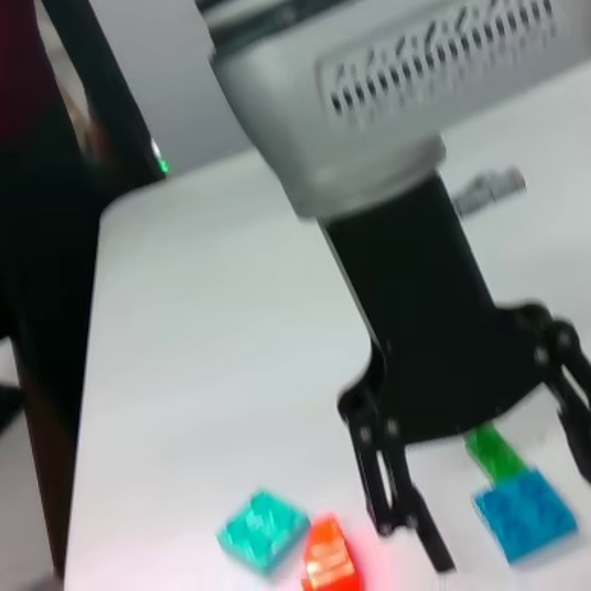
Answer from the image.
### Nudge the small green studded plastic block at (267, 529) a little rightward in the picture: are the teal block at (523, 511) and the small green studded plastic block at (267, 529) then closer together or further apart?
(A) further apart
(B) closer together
B

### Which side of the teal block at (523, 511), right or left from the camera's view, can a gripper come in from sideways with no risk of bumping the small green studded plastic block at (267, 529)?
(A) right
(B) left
A

